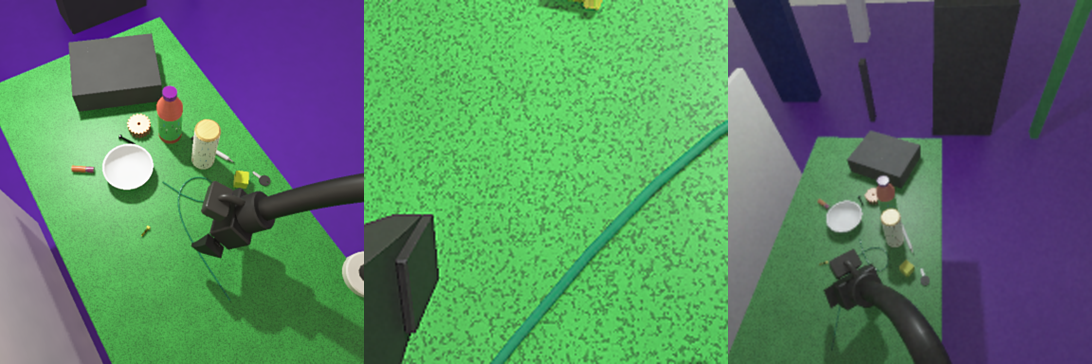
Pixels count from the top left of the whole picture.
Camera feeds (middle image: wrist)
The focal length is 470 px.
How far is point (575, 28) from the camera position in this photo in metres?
0.185

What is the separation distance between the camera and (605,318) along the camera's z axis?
15.3 cm

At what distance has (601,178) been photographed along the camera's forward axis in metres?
0.166

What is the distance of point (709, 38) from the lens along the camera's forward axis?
166 millimetres

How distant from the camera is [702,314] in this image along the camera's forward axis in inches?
5.68

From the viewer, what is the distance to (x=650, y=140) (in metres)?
0.164

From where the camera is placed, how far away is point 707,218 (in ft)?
0.495

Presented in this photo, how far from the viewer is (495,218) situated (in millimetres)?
175
